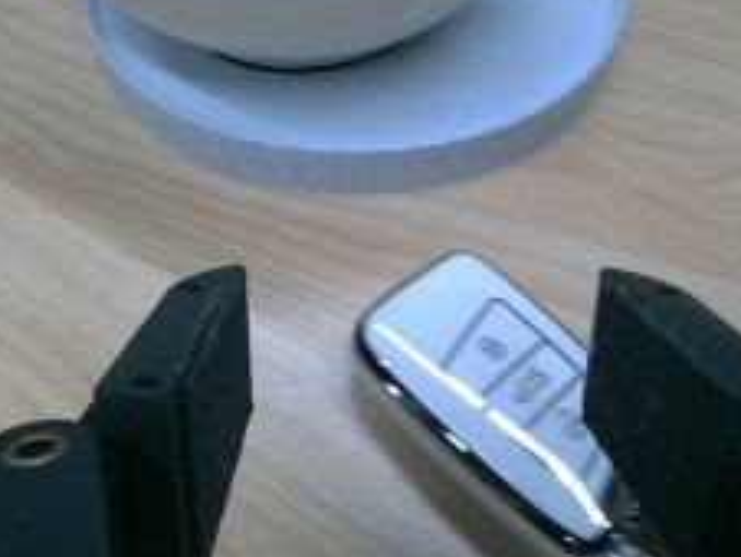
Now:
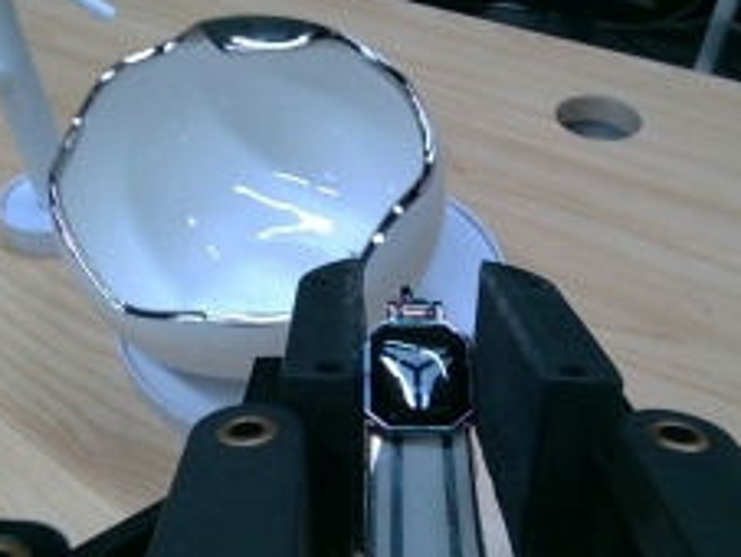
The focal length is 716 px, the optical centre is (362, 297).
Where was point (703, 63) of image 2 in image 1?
out of view
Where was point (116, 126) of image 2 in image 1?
out of view
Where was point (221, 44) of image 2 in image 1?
out of view
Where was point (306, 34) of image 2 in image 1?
out of view
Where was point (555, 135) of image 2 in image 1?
out of view
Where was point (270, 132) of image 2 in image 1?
out of view
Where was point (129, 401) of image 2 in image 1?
[114, 117]
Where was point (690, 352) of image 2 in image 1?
out of view
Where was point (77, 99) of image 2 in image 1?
out of view
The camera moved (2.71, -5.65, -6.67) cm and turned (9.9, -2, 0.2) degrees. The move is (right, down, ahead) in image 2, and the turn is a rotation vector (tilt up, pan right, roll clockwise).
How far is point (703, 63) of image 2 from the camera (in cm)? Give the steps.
In image 1: out of view, so can't triangulate
Depth by eye ≈ 155.0 cm
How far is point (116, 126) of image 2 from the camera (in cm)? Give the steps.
In image 1: out of view, so can't triangulate
Depth by eye ≈ 26.9 cm
